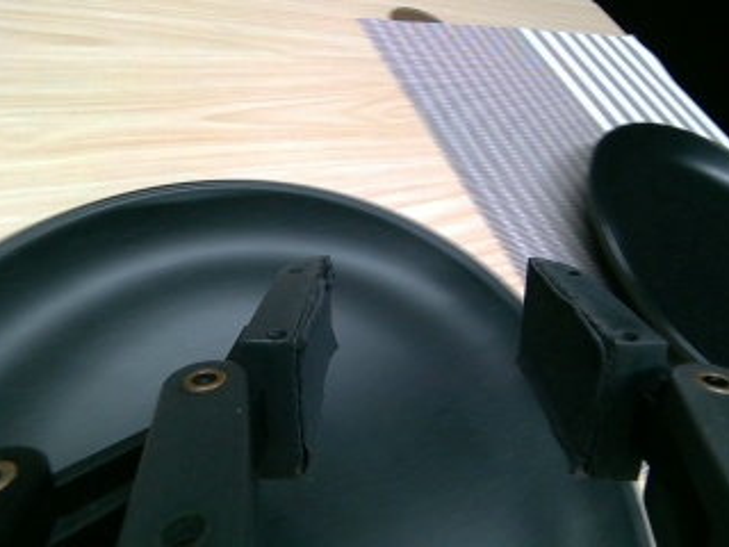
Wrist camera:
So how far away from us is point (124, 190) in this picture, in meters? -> 0.204 m
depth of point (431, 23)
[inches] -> 14.1 in
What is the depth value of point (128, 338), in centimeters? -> 15.6 cm
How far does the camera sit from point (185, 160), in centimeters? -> 22.2 cm
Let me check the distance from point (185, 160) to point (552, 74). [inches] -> 11.3 in
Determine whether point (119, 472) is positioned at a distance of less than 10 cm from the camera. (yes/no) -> Yes
